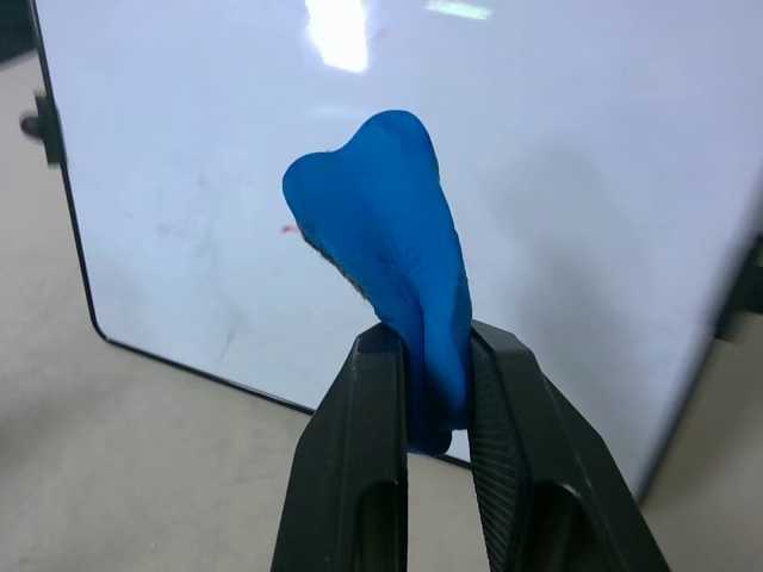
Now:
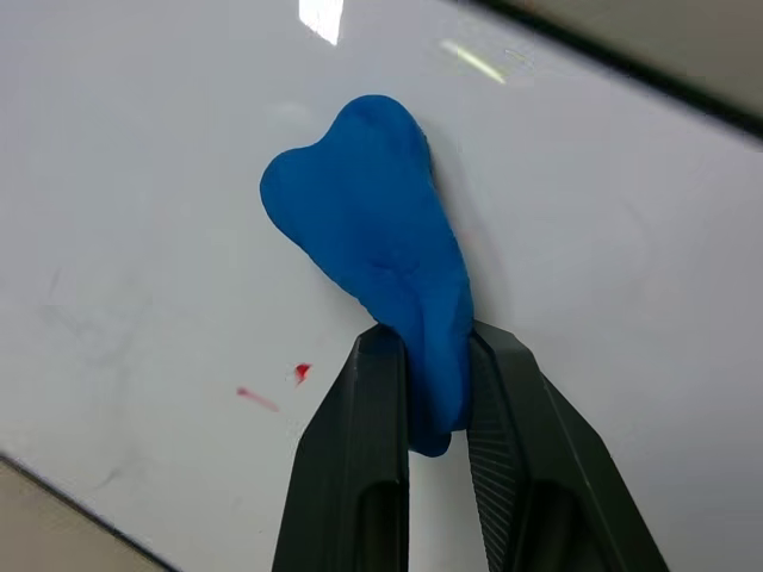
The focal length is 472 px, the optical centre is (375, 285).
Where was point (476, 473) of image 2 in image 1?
on the gripper
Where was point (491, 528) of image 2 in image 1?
on the gripper
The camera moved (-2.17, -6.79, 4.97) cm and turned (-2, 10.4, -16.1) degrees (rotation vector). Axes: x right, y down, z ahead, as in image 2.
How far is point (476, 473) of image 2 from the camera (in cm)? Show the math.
In image 1: it moves with the camera, so can't triangulate
Depth by eye ≈ 8.0 cm
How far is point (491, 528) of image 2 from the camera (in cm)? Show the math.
In image 1: it moves with the camera, so can't triangulate
Depth by eye ≈ 7.2 cm
